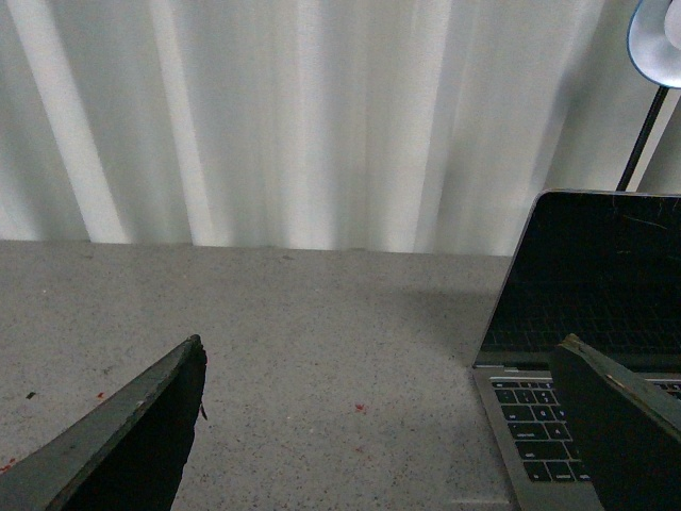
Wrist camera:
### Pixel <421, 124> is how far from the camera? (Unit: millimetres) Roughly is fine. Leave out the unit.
533

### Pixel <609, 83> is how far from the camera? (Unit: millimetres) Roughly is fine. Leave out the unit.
527

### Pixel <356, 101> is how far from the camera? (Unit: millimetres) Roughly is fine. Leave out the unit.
540

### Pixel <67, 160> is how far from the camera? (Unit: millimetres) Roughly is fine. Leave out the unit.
573

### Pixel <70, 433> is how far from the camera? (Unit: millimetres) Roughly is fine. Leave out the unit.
67

